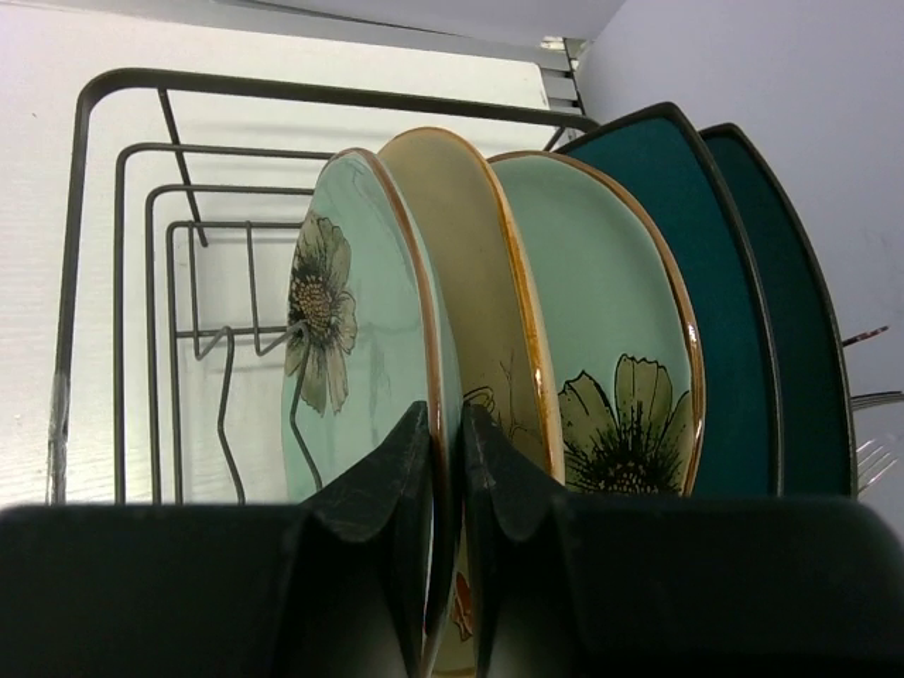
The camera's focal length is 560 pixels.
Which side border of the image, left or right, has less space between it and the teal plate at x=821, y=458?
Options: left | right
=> right
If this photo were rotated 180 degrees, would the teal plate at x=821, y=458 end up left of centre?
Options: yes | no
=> yes
